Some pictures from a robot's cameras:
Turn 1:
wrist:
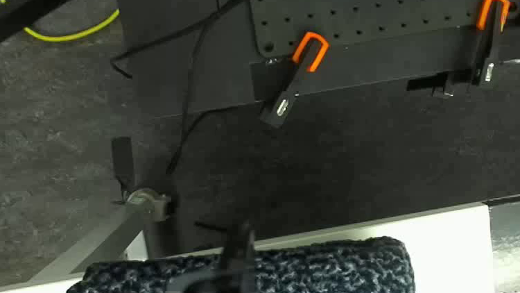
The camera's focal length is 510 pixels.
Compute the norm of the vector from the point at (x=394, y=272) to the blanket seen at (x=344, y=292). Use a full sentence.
From the point at (x=394, y=272) to the blanket seen at (x=344, y=292) it is 0.050 m.
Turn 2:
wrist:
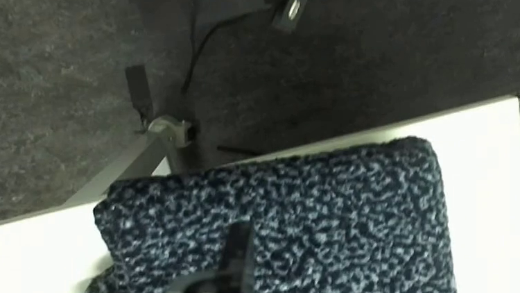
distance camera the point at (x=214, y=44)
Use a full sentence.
The image puts the point at (x=214, y=44) at a depth of 1.330 m.
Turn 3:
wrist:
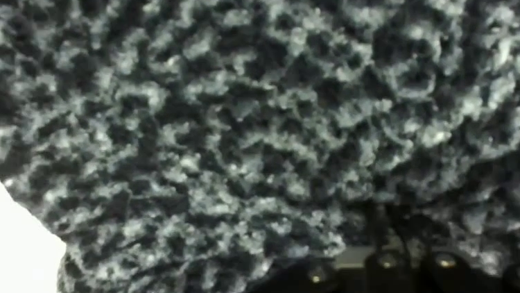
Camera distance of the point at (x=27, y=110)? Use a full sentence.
The point at (x=27, y=110) lies at roughly 0.167 m from the camera.
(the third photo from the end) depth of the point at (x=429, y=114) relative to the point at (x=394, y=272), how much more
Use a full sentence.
Behind the point at (x=394, y=272), at a greater camera distance, sits the point at (x=429, y=114), by 0.913 m.
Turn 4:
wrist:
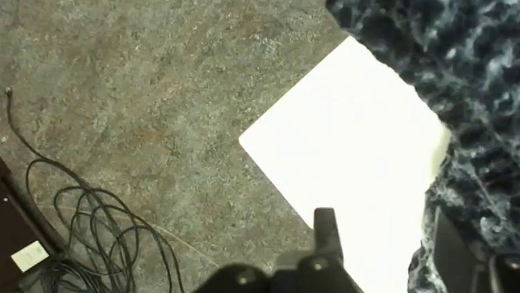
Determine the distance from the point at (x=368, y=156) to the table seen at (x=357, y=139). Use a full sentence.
The straight-line distance between the point at (x=368, y=156) and the table seen at (x=357, y=139) is 0.013 m.
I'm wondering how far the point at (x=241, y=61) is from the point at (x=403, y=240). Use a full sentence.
The point at (x=403, y=240) and the point at (x=241, y=61) are 1.015 m apart.
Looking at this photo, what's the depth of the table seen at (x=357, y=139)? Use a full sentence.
From the viewpoint of this photo, the table seen at (x=357, y=139) is 0.310 m away.
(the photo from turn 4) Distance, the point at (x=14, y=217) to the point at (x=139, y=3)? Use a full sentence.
The vector from the point at (x=14, y=217) to the point at (x=139, y=3) has a length of 0.917 m.
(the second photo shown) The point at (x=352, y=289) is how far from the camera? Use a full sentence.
The point at (x=352, y=289) is at a depth of 0.430 m.
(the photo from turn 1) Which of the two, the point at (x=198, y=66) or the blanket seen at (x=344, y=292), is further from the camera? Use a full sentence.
Comparing the blanket seen at (x=344, y=292) and the point at (x=198, y=66), the more distant object is the point at (x=198, y=66).
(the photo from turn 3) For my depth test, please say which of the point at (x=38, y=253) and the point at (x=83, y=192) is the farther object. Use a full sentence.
When the point at (x=38, y=253) and the point at (x=83, y=192) are compared by camera distance, the farther is the point at (x=38, y=253).
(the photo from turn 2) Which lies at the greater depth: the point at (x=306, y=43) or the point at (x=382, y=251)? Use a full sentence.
Of the point at (x=306, y=43) and the point at (x=382, y=251), the one with the larger depth is the point at (x=306, y=43).
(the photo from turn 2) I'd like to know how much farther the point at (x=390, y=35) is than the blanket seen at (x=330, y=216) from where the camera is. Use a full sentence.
The front-to-back separation from the blanket seen at (x=330, y=216) back to the point at (x=390, y=35) is 0.885 m.
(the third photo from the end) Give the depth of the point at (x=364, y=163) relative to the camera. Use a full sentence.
Along the camera's viewing axis, the point at (x=364, y=163) is 0.428 m out.
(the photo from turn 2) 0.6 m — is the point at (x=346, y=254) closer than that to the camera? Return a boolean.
true
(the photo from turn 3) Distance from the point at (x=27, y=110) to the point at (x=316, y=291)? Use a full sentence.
The distance from the point at (x=316, y=291) to the point at (x=27, y=110) is 0.111 m.
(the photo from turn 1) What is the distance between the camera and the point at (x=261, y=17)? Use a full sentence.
Looking through the camera, the point at (x=261, y=17) is about 0.550 m away.
